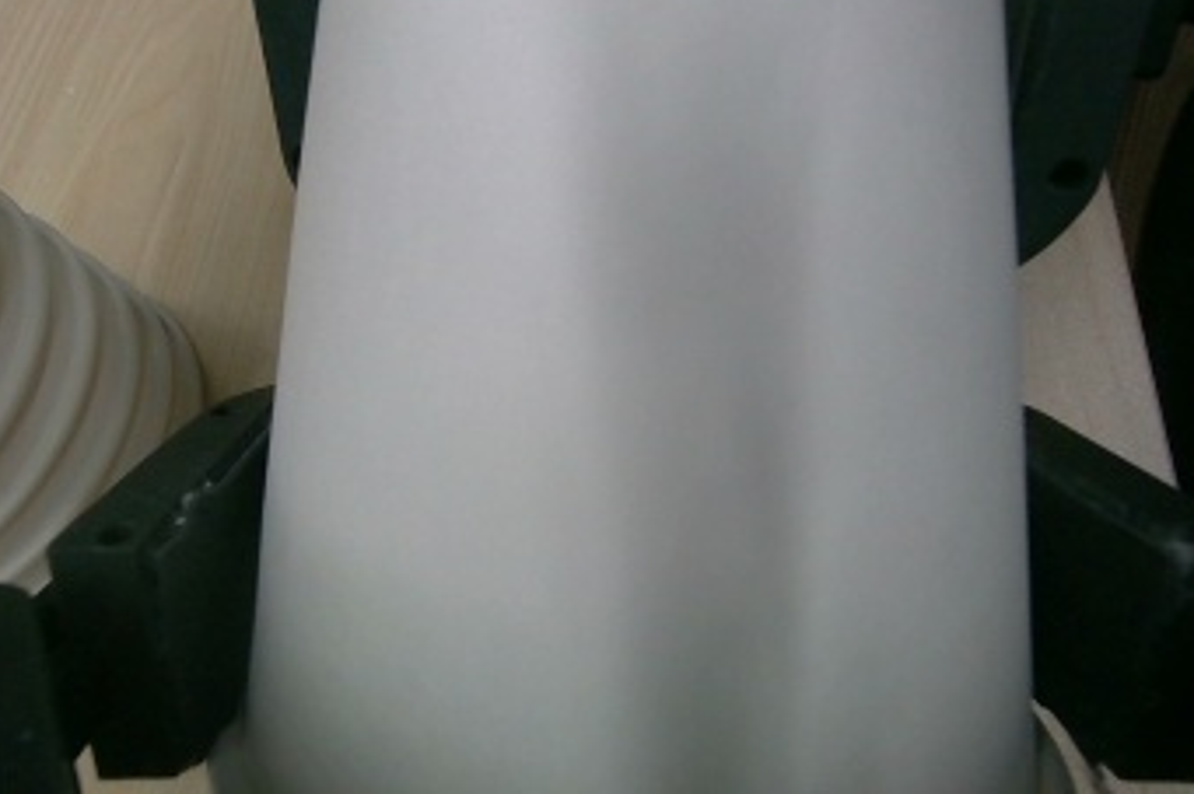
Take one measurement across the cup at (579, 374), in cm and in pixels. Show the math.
Real span ≈ 6.2 cm
Edge pixels: (278, 374), (1017, 374)
Span in the image = 1017 − 278 = 739 px
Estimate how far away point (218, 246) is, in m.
0.199
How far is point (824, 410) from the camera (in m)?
0.055
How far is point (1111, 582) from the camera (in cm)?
6.0
